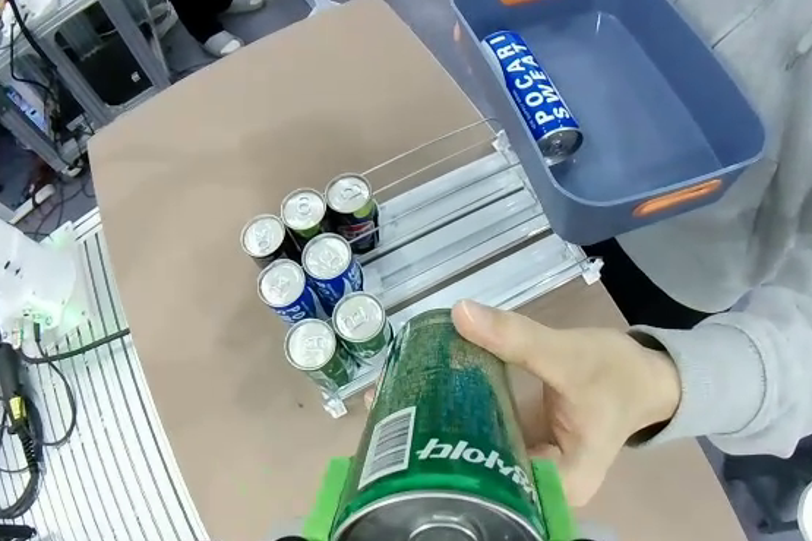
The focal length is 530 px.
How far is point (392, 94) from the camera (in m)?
0.748
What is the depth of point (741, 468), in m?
1.387
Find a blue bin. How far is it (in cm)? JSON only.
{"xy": [672, 130], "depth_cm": 44.9}
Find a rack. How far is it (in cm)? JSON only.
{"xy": [467, 233], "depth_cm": 67.6}
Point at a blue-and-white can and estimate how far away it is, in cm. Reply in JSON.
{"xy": [331, 265], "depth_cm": 52.4}
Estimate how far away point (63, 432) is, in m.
0.761
